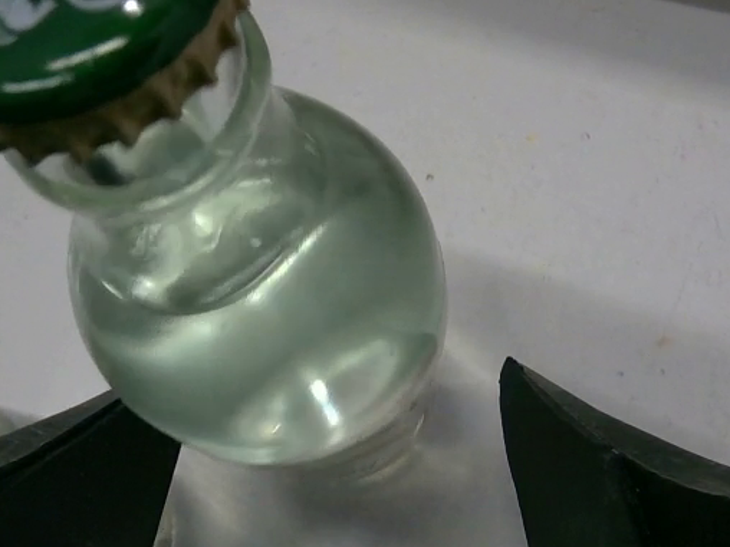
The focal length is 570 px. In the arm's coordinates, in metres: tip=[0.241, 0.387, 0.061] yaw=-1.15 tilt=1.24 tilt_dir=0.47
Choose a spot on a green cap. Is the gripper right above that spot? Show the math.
Green cap: at (10, 45)
Spot straight below the gripper: (368, 411)
Error right in the image ≈ -0.006 m
Error up in the image ≈ 0.001 m
Image right, in the arm's axes = (cos(yaw), sin(yaw)) = (cos(-1.15), sin(-1.15)) = (0.408, -0.913)
Image up, in the arm's axes = (-sin(yaw), cos(yaw)) = (0.913, 0.408)
Move = error right · image right + error up · image up = -0.006 · (0.408, -0.913) + 0.001 · (0.913, 0.408) = (-0.002, 0.006) m
Goal = tip + move = (0.241, 0.387) + (-0.002, 0.006) = (0.239, 0.393) m
Distance to move = √((-0.002)² + 0.006²) = 0.006 m
Lined up (within 0.02 m)? 0.006 < 0.02, so yes
